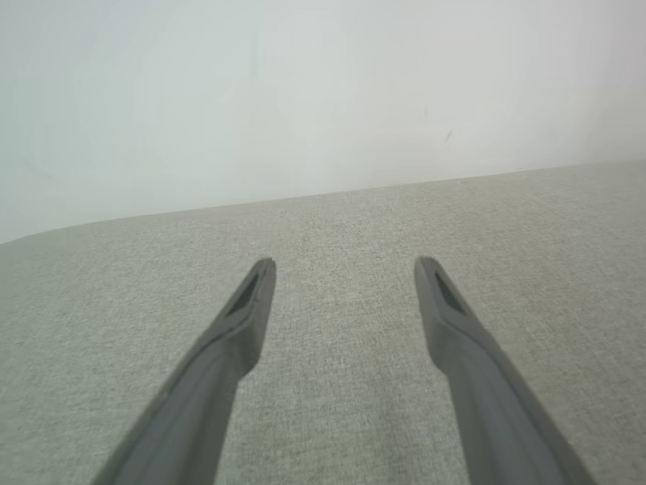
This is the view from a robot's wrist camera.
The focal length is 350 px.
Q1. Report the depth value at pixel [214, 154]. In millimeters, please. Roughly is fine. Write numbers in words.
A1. Five hundred fifteen millimetres

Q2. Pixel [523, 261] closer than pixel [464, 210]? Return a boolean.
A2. True

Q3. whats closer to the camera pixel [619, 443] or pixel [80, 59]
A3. Pixel [619, 443]

